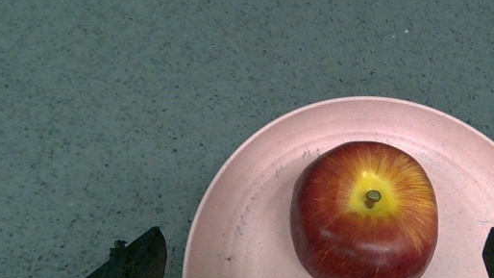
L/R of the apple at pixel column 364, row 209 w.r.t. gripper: right
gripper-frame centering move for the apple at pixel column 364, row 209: right by 2.6 cm and down by 3.6 cm
